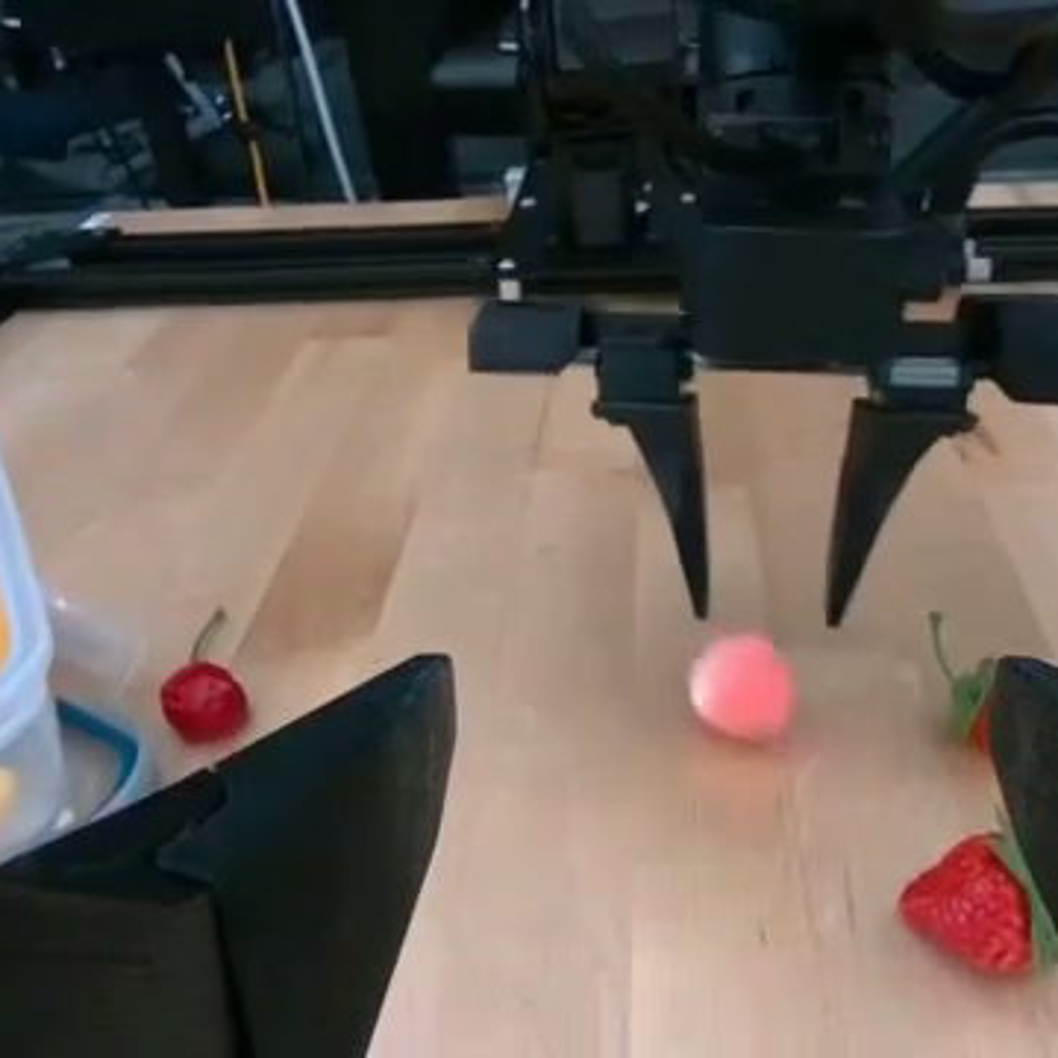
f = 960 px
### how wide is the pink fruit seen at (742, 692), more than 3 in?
no

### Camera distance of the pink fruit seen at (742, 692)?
28.9 cm

